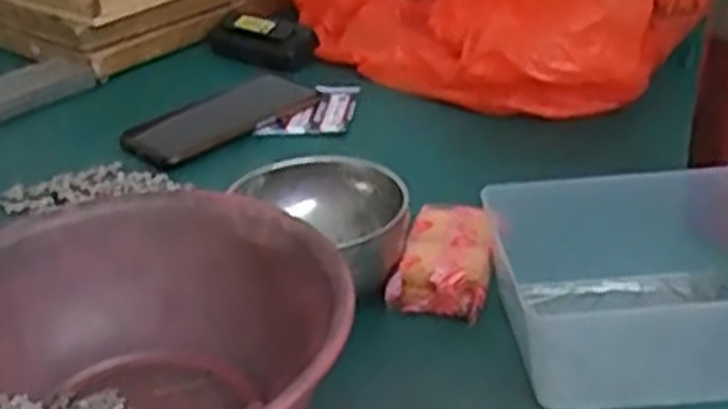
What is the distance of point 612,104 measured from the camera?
0.79 metres

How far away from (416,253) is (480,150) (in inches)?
9.49

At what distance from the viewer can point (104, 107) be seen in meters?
0.88

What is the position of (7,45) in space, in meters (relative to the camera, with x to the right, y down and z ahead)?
(-0.361, -0.161, 0.972)

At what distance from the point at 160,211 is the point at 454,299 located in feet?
0.57

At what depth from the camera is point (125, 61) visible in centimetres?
92.4

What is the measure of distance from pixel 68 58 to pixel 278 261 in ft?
1.56

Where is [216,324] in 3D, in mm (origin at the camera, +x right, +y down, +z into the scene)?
(-81, 66, 543)

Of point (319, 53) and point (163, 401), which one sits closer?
point (163, 401)

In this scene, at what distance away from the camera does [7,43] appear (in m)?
0.97

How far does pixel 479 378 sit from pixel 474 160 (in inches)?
11.84

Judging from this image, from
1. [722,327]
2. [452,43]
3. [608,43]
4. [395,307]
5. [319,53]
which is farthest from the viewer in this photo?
[319,53]

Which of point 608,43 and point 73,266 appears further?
point 608,43

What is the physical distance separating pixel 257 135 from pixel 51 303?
0.30 meters

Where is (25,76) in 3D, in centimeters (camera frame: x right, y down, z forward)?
(-30.7, -11.6, 87.2)

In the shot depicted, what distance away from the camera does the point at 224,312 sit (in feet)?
1.77

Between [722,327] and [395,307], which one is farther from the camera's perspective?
[395,307]

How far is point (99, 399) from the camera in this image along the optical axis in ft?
1.69

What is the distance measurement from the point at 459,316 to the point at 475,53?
0.876ft

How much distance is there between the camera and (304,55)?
0.92 metres

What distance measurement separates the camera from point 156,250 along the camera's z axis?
54.7cm

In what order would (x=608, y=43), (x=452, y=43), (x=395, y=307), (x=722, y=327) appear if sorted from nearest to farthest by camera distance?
1. (x=722, y=327)
2. (x=395, y=307)
3. (x=608, y=43)
4. (x=452, y=43)

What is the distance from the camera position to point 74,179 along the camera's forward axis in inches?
28.99
